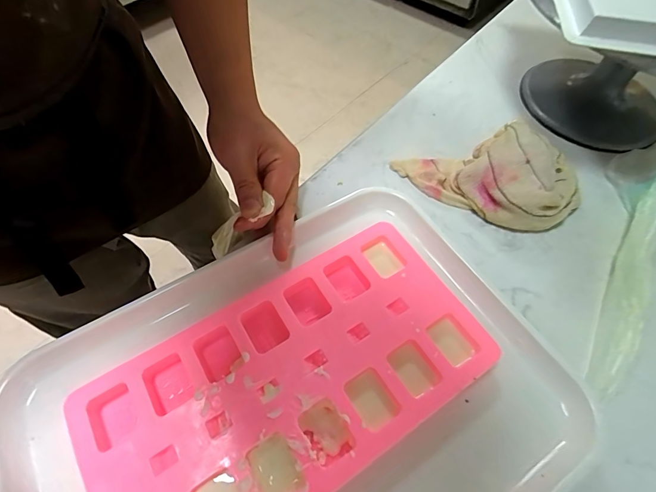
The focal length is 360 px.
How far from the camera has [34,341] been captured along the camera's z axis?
115.2 centimetres

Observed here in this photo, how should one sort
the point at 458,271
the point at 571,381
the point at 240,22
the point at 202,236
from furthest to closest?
the point at 202,236
the point at 240,22
the point at 458,271
the point at 571,381

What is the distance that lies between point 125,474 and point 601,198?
53.2 cm

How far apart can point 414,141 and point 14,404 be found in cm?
43.7

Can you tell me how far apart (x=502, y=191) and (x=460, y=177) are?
1.79 inches

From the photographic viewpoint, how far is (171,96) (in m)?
0.556

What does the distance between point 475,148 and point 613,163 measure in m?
0.169

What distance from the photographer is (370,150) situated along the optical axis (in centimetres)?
42.0

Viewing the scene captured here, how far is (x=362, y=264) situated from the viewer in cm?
31.5

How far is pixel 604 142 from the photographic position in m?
0.429

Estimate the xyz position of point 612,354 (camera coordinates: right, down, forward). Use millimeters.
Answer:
(233, 89, 298)

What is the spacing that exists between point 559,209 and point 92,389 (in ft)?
1.414

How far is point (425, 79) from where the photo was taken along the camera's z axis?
0.515 meters

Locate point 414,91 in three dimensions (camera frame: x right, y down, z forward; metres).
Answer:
(0.116, -0.208, 0.487)

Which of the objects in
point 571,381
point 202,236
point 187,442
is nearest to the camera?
point 187,442

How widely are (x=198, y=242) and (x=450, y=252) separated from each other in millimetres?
476

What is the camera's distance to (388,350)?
277mm

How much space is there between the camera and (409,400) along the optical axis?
0.257 metres

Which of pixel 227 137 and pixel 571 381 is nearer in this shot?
pixel 571 381

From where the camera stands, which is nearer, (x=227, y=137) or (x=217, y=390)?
(x=217, y=390)

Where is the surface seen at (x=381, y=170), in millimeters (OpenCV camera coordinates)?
(60, -84, 406)

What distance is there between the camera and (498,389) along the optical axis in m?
0.276

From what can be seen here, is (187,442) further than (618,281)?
No
